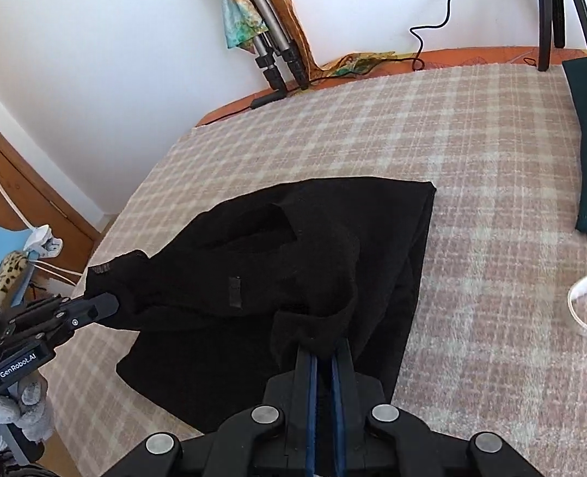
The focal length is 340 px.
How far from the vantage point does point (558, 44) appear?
0.287 metres

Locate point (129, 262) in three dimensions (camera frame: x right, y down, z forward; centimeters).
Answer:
(-12.3, 1.6, 23.2)

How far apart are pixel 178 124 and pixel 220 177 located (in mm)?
483

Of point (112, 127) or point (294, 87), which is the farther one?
point (112, 127)

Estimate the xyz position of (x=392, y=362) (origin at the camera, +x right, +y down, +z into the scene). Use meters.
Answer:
(0.053, 0.066, 0.167)

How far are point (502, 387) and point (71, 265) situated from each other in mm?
1802

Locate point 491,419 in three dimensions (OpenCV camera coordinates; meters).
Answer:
(0.097, 0.087, 0.126)

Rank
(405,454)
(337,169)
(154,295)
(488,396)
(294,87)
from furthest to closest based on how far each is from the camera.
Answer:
1. (294,87)
2. (337,169)
3. (154,295)
4. (488,396)
5. (405,454)

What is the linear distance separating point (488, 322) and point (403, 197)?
0.102m

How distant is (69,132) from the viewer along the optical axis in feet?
3.470

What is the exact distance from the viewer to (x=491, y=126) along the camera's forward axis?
9.83 inches

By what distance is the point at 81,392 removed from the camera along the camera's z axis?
0.301m

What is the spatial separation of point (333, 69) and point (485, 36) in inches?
9.39

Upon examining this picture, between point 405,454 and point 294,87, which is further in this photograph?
point 294,87

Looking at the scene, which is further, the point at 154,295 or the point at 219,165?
the point at 219,165

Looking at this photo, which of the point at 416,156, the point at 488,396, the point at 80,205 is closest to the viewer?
the point at 488,396

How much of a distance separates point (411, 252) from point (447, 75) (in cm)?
26.9

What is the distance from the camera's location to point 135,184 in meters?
1.198

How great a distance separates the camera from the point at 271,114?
481 millimetres

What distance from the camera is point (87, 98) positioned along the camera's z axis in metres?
0.837

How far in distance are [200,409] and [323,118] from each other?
33.7cm

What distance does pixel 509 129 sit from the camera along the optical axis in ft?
0.778

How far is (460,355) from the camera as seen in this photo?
0.156m
